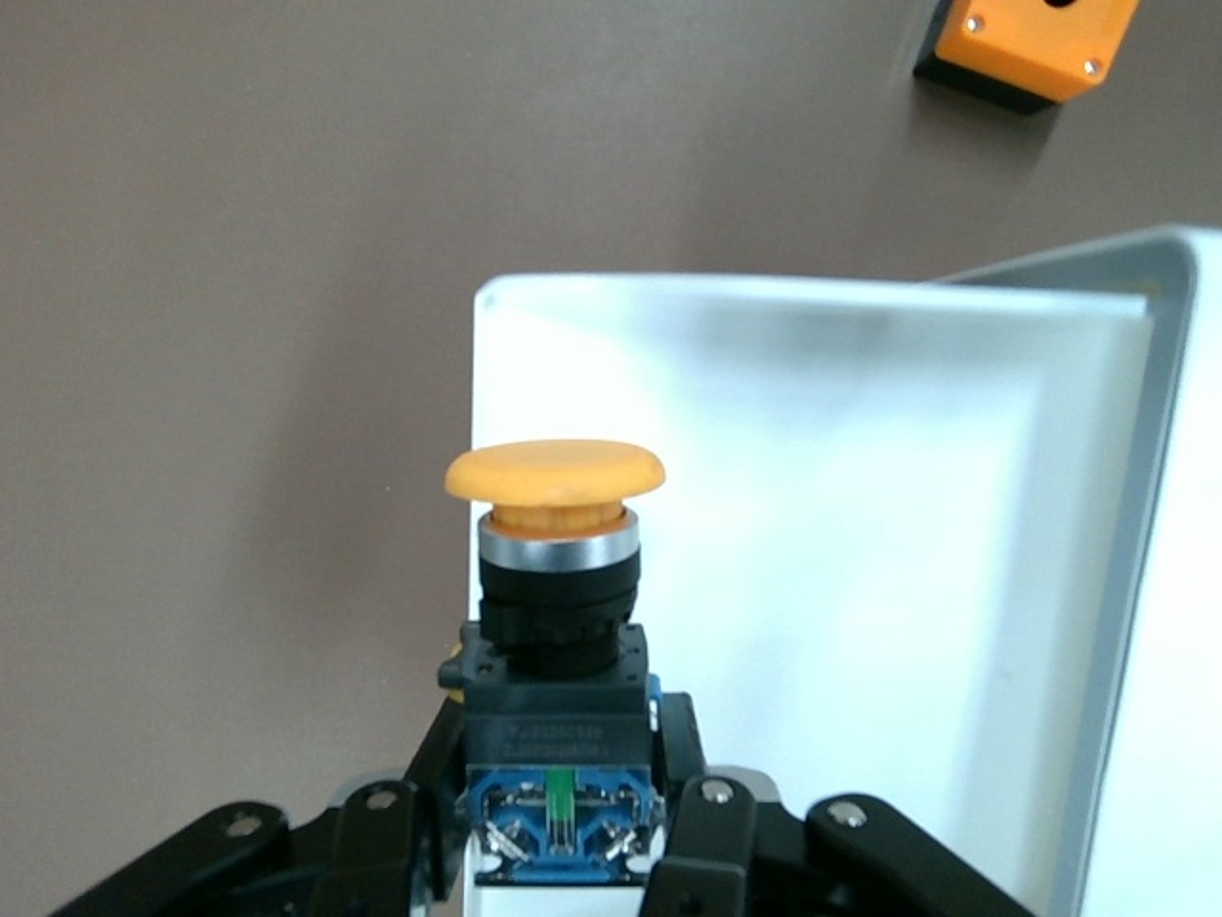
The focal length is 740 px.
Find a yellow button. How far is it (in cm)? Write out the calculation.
Position in the image: (545, 486)
Opposite edges: (451, 493), (663, 480)
Size in the image = sqrt((663 - 451)^2 + (493 - 480)^2) = 212 px
True size: about 3.7 cm
Depth = focal length * true size / size in the image = 740 * 3.7 / 212 = 12.9 cm
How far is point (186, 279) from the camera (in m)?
0.453
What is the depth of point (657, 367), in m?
0.249
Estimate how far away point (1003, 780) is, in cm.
26.9
